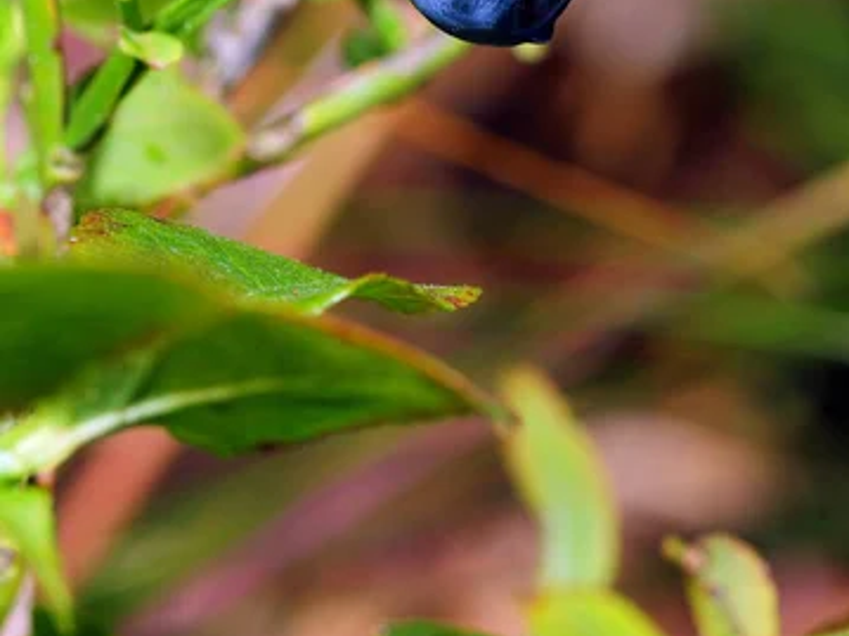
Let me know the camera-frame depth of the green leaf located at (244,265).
Estimated at 8.7 cm.

